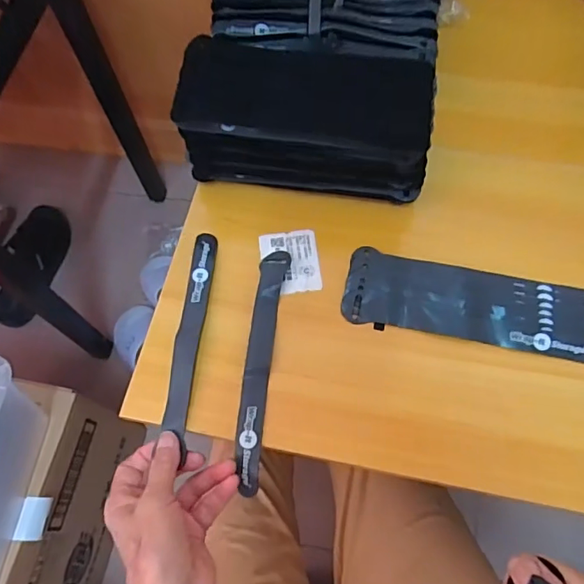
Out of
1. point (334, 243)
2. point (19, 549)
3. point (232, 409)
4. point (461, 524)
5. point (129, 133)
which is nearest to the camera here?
point (232, 409)

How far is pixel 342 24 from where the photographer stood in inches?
17.54

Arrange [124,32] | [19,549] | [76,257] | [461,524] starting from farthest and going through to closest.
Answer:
[76,257] → [124,32] → [19,549] → [461,524]

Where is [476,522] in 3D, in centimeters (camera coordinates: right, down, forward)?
(29.2, 36.5, 79.9)

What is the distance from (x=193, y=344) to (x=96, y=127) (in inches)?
31.56

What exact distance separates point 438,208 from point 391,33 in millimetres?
159

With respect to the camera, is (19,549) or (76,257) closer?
(19,549)

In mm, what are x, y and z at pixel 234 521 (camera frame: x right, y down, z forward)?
(-56, 224, 492)

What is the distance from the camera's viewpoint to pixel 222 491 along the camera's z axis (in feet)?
1.19

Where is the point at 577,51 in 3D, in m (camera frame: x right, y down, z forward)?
(0.301, -0.254, 0.532)

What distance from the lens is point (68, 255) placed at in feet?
3.40

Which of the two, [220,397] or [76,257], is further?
[76,257]

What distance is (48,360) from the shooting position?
3.494 ft

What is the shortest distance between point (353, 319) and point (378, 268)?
1.92 inches

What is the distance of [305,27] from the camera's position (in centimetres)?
44.9

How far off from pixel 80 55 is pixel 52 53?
0.927ft

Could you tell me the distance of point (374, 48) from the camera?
1.460 feet

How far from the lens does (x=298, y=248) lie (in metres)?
0.44

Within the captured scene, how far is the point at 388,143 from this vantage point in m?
0.40

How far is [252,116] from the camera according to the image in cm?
40.6

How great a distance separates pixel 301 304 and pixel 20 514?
41.2 cm

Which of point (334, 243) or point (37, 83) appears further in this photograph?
point (37, 83)

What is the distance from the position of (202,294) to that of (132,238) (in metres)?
0.65
